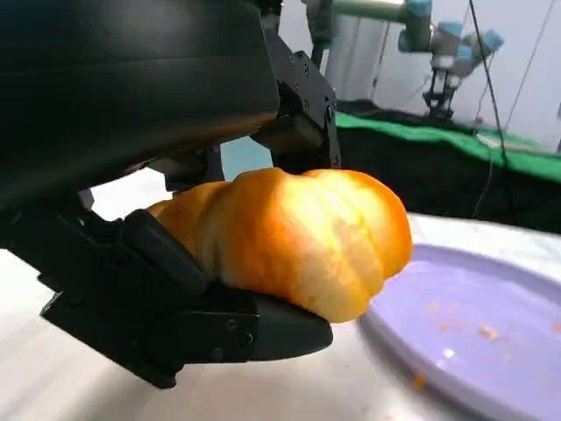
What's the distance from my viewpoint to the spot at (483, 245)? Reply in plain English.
45.2 centimeters or so.

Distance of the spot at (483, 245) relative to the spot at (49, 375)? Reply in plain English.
Close to 47.4 centimeters.

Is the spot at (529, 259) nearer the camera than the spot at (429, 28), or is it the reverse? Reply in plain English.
I'd say the spot at (529, 259).

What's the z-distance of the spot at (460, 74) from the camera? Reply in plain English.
The camera is 121.4 centimeters from the spot at (460, 74).

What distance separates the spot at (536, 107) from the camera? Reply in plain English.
That's 200.5 centimeters.

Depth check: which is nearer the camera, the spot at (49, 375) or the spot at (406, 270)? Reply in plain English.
The spot at (49, 375) is nearer the lens.

